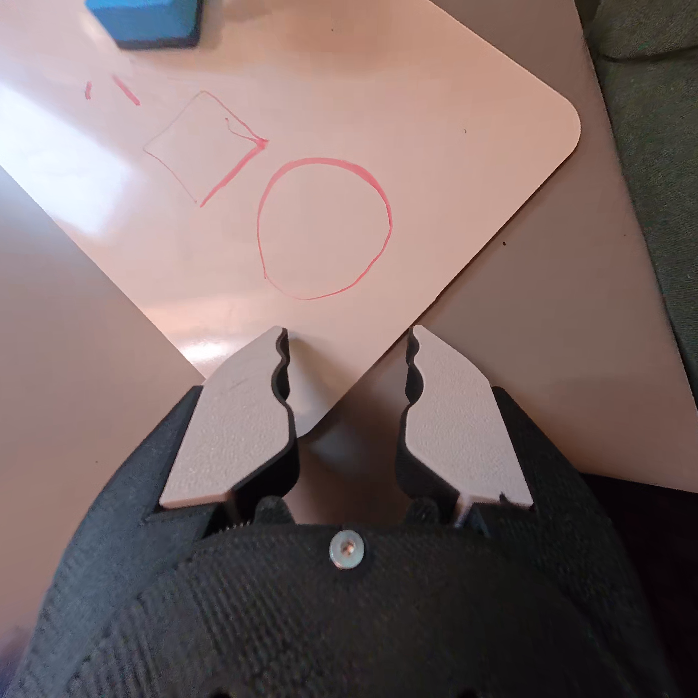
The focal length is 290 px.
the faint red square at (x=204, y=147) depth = 16.3 centimetres
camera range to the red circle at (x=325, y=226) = 15.4 centimetres
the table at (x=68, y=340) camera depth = 15.7 centimetres
